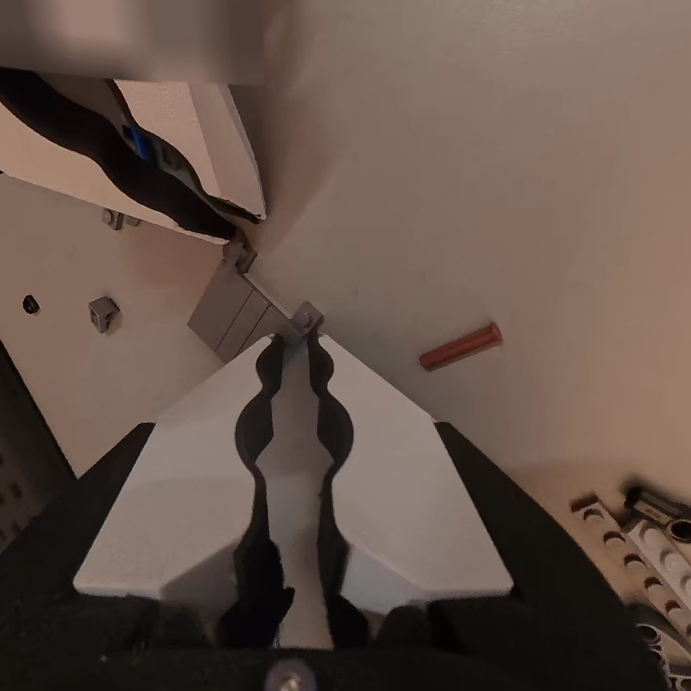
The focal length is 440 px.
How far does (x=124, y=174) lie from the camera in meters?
0.12

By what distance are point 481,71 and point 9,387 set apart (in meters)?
0.26

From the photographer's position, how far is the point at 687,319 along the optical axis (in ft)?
0.38

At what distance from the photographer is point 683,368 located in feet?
0.39

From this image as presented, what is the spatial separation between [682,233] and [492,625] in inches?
3.94

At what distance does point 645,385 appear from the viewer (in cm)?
12.3

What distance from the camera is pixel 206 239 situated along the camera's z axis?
0.15m

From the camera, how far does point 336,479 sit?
80 mm

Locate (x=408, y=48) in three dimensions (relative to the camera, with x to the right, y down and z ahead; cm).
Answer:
(1.5, -7.7, 12.5)

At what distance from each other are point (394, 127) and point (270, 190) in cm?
4.4

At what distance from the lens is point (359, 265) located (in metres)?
0.14

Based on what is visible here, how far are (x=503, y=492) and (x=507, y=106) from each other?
3.70 inches

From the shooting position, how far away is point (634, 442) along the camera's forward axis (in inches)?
4.99

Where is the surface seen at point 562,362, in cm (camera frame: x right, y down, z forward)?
(5.8, 0.6, 12.9)

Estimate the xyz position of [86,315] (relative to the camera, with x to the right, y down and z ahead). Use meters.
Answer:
(-0.124, -0.013, 0.198)

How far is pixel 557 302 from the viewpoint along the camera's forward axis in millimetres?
126
